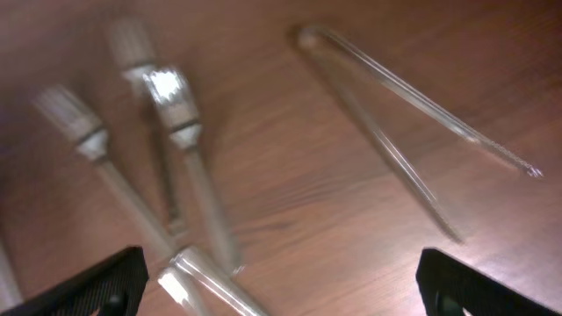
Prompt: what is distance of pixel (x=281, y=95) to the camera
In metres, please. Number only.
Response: 0.260

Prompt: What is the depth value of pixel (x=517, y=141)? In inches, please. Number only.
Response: 9.6

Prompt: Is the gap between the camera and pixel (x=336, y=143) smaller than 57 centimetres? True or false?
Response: True.

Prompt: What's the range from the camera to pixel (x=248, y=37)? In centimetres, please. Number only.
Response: 26.6

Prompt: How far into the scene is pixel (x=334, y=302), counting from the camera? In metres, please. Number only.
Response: 0.244

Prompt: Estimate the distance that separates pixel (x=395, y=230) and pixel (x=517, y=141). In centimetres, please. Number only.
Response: 13.1

